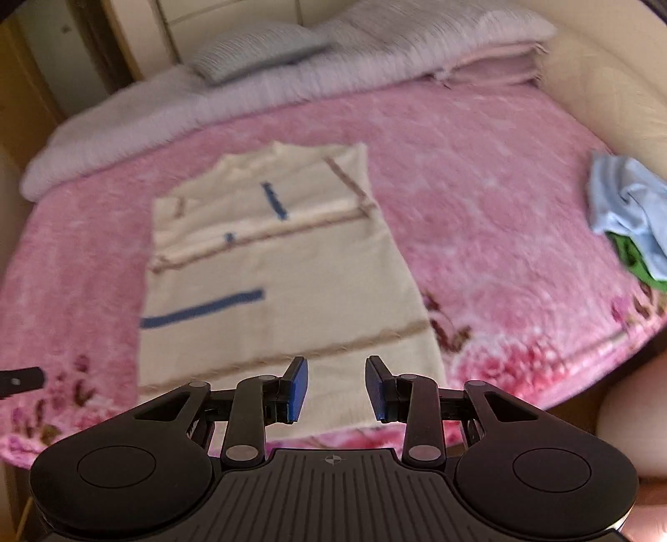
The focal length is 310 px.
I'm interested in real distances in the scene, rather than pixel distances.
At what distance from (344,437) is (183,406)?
1.117ft

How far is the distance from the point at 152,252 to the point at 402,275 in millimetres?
494

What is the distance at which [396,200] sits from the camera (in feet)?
1.853

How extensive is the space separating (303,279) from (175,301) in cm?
22.4

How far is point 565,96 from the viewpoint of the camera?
67.9 cm

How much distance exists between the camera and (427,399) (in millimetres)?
82

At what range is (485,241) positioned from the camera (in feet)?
1.619

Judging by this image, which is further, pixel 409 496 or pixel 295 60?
pixel 295 60

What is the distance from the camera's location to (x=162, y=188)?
672 millimetres

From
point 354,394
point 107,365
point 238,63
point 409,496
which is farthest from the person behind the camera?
point 238,63

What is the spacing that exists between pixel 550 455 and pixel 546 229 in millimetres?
591

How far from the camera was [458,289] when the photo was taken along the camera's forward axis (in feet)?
1.483

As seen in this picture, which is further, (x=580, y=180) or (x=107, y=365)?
(x=580, y=180)

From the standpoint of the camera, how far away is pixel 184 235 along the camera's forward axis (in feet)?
1.783

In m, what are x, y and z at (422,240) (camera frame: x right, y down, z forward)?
(0.149, -0.081, 0.506)

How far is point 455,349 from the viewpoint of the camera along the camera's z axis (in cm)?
40.5

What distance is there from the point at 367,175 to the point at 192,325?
0.413m

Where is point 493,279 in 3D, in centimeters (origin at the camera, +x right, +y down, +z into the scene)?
(25.6, -1.6, 45.4)

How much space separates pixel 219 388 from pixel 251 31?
40.49 inches

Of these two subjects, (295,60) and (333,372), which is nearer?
(333,372)

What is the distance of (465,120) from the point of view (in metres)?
0.690

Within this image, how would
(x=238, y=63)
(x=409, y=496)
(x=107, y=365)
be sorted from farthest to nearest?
(x=238, y=63), (x=107, y=365), (x=409, y=496)

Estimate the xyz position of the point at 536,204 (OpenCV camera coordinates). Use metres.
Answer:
(0.417, -0.174, 0.526)
